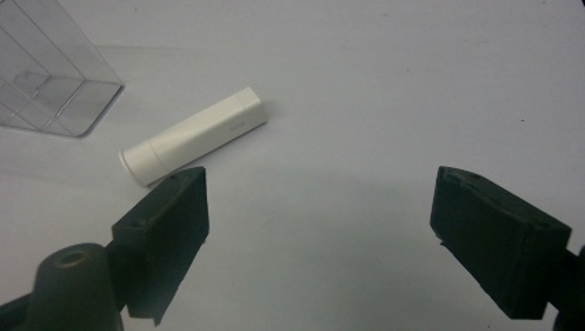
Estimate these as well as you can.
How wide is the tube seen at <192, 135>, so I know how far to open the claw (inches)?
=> About 1.0 inches
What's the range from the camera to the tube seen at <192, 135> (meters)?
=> About 0.175 meters
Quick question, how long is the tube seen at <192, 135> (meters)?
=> About 0.084 meters
